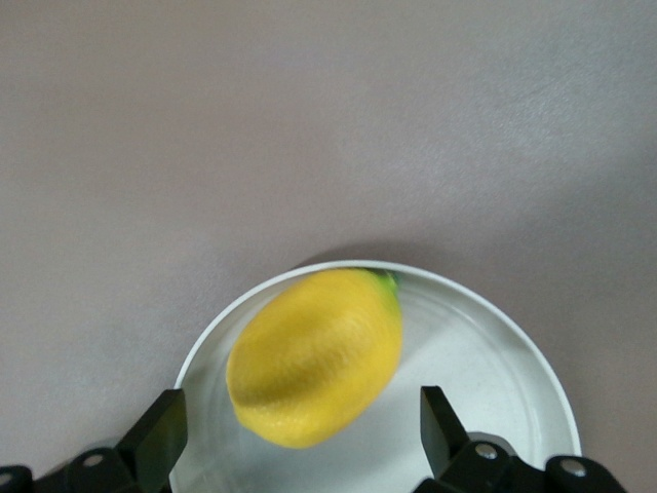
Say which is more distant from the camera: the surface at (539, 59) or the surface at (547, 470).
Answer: the surface at (539, 59)
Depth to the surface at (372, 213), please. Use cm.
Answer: 20.3 centimeters
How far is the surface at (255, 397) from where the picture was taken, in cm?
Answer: 14.0 centimeters
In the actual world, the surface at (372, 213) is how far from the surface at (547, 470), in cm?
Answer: 13.2 centimeters
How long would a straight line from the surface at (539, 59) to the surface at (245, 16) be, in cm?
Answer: 14.7 centimeters
